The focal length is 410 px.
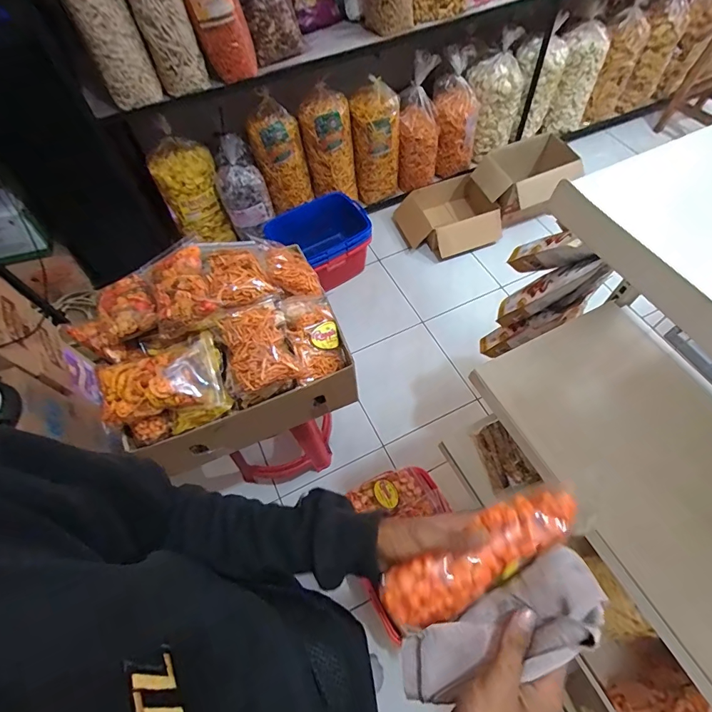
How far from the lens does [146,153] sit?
5.336 ft

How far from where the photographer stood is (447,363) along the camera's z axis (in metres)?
1.644

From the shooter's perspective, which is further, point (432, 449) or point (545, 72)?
point (545, 72)

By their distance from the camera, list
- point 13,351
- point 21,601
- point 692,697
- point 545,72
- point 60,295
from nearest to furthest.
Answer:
point 21,601, point 692,697, point 13,351, point 60,295, point 545,72

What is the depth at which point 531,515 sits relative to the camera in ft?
1.217

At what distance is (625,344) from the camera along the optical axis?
0.692m

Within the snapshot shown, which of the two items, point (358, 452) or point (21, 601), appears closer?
point (21, 601)

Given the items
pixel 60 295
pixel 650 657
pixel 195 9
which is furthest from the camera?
pixel 60 295

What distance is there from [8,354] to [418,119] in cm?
182.4

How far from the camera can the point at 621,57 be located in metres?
2.121

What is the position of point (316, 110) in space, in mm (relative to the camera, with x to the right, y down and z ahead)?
(-165, -1021, 1698)

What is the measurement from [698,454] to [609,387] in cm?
14.2

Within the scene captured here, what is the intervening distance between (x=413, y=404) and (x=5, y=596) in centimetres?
148.1

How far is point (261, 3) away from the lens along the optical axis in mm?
1320

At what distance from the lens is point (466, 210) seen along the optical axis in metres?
2.110

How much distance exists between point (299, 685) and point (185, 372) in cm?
57.8

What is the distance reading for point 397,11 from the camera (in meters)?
1.506

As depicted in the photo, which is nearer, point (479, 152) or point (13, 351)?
point (13, 351)

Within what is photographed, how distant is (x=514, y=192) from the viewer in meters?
1.965

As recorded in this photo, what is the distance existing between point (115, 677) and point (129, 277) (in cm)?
87.3

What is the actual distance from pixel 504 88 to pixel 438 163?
42.2 cm

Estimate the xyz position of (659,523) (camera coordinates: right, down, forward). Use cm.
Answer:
(41.4, 22.8, 55.6)

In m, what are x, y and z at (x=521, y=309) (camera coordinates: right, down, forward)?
(0.320, -0.089, 0.790)
